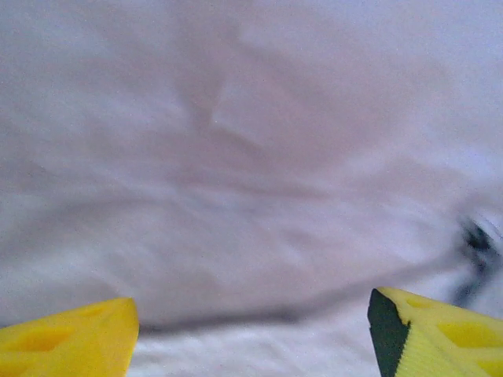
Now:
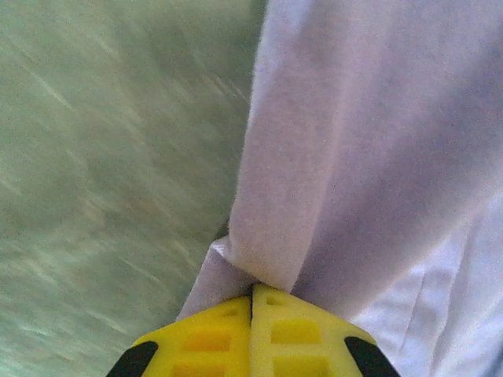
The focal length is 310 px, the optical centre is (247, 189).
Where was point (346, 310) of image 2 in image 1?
out of view
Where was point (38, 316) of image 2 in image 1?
out of view
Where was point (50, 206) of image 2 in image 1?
out of view
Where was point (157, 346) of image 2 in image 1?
on the gripper
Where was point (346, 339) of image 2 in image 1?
on the gripper
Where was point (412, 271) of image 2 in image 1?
out of view
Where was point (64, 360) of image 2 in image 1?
out of view
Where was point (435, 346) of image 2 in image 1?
out of view
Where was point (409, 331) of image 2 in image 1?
out of view
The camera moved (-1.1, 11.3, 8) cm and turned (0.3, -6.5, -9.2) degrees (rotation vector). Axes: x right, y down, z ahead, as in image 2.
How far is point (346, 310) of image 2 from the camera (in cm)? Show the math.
Match in image 1: out of view, so can't triangulate
Depth ~ 9.5 cm
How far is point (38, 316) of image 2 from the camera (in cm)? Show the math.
Match in image 1: out of view, so can't triangulate
Depth ~ 8.3 cm
